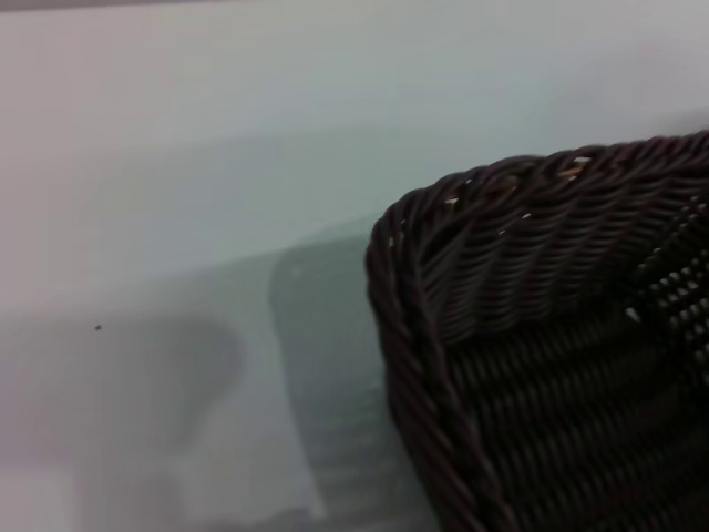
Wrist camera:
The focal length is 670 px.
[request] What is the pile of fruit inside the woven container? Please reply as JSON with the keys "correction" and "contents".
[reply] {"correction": "There is no pile of fruit in the visible part of the container.", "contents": "none visible"}
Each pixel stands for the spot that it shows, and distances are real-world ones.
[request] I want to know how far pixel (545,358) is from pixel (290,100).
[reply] 20 centimetres
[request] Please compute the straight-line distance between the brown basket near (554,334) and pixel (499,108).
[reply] 16 centimetres
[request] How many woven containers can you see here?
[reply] There is one woven container in view.
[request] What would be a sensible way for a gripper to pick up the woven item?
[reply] Pinch its raised braided rim with one jaw inside and one outside, then lift slowly so it doesn't tip.
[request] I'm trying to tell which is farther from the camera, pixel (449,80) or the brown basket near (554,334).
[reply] Pixel (449,80)
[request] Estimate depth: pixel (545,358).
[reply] 35 centimetres
